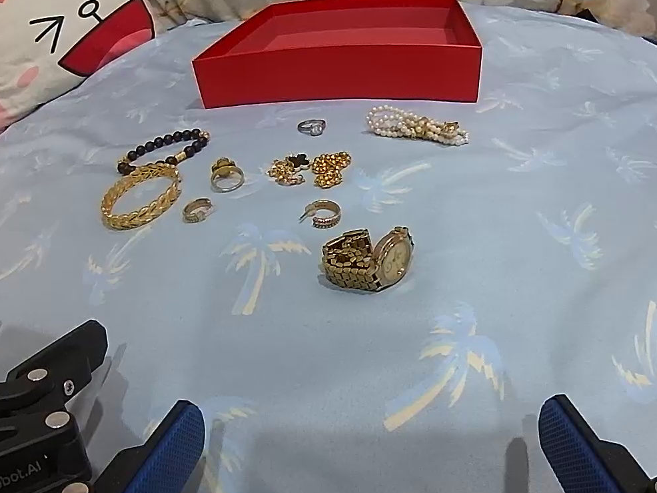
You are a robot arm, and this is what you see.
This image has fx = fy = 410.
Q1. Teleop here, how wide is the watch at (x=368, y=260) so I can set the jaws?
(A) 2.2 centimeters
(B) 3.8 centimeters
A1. (B) 3.8 centimeters

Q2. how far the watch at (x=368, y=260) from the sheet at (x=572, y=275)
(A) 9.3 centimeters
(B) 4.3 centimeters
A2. (A) 9.3 centimeters

